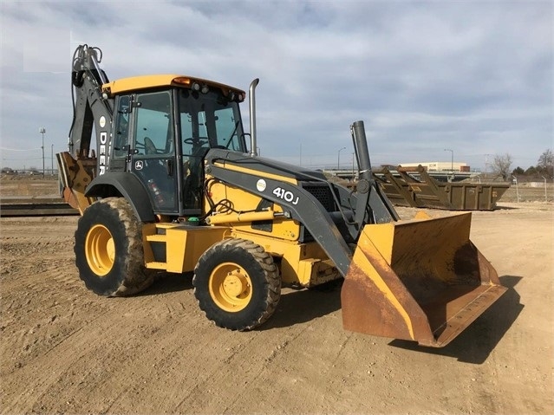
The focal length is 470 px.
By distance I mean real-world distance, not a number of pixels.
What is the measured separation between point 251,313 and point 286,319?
28.6 inches

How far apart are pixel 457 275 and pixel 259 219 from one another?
95.6 inches

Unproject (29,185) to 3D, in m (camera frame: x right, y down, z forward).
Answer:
(-15.26, -1.34, 28.91)

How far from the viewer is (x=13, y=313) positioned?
5258 millimetres

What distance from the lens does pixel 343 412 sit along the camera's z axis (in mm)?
3355

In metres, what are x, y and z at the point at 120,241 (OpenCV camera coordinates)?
(-1.91, 0.41, 5.74)

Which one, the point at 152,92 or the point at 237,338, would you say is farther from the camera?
the point at 152,92

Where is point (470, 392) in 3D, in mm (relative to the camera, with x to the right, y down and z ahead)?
(1516, 1455, 3670)

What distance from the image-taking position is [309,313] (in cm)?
550

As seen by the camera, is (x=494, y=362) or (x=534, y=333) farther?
(x=534, y=333)

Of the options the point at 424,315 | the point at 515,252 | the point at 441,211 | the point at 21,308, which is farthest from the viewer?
the point at 441,211

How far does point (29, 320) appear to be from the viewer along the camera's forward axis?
5.03m

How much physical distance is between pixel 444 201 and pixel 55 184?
2429 cm

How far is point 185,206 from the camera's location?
581cm

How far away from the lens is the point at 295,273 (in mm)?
4922

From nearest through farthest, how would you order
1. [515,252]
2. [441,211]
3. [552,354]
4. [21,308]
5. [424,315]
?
[424,315] < [552,354] < [21,308] < [515,252] < [441,211]

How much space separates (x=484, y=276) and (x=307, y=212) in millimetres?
2278

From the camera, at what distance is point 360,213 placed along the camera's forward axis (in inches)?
203

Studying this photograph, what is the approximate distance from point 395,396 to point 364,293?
0.84 metres

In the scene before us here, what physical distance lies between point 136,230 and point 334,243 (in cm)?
254

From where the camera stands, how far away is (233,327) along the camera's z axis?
4.77 metres

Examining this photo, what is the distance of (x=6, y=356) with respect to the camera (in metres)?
4.16

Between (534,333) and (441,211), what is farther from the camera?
(441,211)
